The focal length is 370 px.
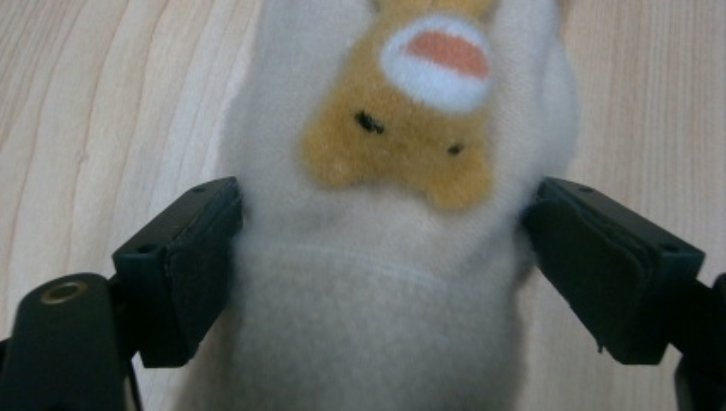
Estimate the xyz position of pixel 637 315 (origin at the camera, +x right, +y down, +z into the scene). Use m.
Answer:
(0.050, 0.020, 0.068)

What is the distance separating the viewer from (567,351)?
0.113 metres

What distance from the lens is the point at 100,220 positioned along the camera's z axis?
4.53 inches

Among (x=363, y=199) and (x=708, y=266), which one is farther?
(x=708, y=266)

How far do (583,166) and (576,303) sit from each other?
6.2 cm

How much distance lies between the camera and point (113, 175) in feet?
0.389

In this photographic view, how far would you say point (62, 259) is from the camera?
112 mm

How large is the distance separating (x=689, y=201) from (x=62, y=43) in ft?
0.732

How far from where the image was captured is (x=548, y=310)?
0.379ft

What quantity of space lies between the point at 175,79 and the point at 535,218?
12.3cm

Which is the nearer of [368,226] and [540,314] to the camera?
[368,226]

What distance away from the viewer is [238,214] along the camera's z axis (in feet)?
0.317

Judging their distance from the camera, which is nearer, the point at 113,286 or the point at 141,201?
the point at 113,286

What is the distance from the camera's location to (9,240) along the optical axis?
113 millimetres

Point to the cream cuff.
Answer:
(368, 315)

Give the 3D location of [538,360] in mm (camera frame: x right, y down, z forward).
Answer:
(53, 47, 112)

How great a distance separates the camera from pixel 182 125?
0.405 ft

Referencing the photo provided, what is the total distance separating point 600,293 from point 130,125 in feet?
0.464
